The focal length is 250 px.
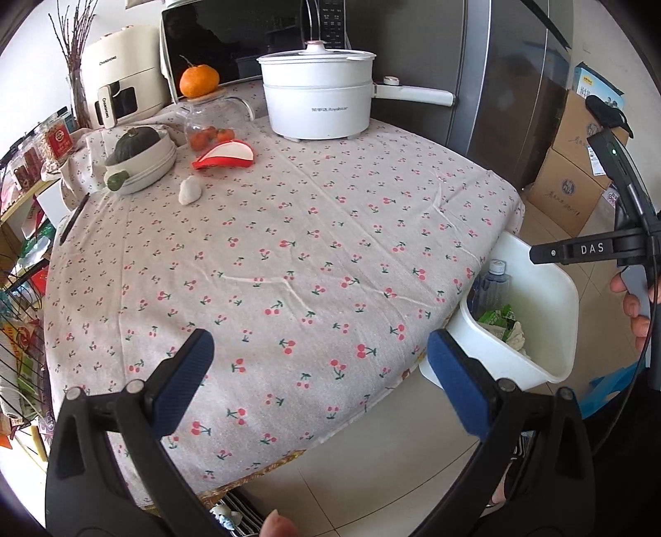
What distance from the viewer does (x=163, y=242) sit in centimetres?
29.1

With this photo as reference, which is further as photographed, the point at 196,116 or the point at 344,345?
the point at 196,116

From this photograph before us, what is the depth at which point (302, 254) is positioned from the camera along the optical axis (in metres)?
0.274

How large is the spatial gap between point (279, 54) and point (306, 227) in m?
0.424

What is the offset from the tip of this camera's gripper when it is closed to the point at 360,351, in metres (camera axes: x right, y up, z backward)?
(0.034, -0.042, -0.071)

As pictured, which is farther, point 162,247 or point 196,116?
point 196,116

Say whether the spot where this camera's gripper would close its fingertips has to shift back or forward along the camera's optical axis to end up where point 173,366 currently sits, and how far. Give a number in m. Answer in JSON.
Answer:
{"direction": "back", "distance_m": 0.056}

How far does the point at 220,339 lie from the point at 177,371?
0.142 m

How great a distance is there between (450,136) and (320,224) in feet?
1.626

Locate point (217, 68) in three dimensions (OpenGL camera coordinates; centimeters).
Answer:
(-23.4, 43.8, -42.3)

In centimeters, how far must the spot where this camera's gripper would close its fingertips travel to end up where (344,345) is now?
8.4

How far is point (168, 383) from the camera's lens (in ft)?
0.217

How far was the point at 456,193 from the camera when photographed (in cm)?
33.9

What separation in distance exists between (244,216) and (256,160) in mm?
161

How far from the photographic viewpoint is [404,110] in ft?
2.097

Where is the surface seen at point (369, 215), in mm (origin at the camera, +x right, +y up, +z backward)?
(62, 56, -313)

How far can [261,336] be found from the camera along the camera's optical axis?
8.28 inches

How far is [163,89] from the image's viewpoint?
18.77 inches

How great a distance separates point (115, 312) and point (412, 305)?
1.050ft

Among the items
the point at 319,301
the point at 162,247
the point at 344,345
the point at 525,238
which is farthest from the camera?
the point at 525,238

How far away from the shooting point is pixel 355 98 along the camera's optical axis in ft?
1.275

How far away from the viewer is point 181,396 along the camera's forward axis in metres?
0.071

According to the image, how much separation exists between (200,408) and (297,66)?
470 mm

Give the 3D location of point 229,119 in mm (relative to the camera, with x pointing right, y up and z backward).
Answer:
(-187, 292, -445)

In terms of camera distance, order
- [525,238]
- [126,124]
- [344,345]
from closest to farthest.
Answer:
1. [344,345]
2. [126,124]
3. [525,238]

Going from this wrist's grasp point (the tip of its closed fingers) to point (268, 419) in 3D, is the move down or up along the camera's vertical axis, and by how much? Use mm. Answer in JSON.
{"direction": "down", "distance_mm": 88}

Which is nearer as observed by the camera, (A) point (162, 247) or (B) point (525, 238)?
(A) point (162, 247)
